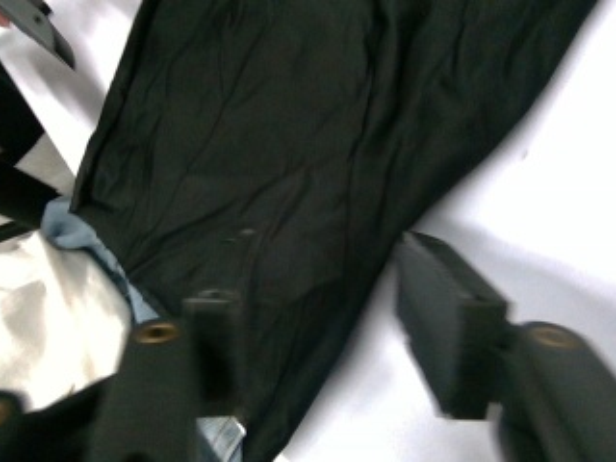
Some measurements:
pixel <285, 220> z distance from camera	135 mm.
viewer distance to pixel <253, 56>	166 mm.
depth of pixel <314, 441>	115 mm.
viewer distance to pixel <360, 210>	115 mm.
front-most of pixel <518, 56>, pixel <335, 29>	Pixel <518, 56>.
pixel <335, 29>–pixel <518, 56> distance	61 mm.
